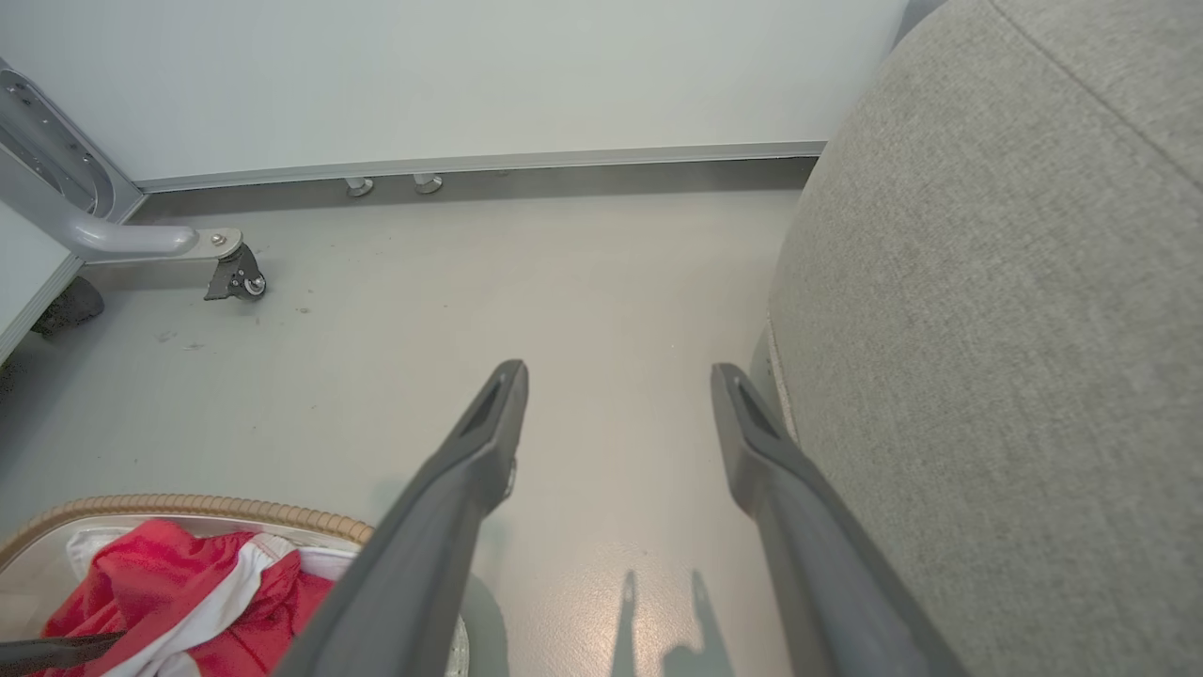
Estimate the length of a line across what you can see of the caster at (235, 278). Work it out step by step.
Actual size: about 5.6 cm
Edges: (235, 296), (236, 247)
Apparent size = sqrt((236 - 235)^2 + (296 - 247)^2) = 49 px
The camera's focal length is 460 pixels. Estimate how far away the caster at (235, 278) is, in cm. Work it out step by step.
Distance from the camera = focal length * actual size / apparent size = 460 * 5.6 / 49 = 52.6 cm
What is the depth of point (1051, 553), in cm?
11.1
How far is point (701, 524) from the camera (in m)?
0.375
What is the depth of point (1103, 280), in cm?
11.2
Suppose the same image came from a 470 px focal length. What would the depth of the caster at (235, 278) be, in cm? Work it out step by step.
Distance from the camera = focal length * actual size / apparent size = 470 * 5.6 / 49 = 53.7 cm
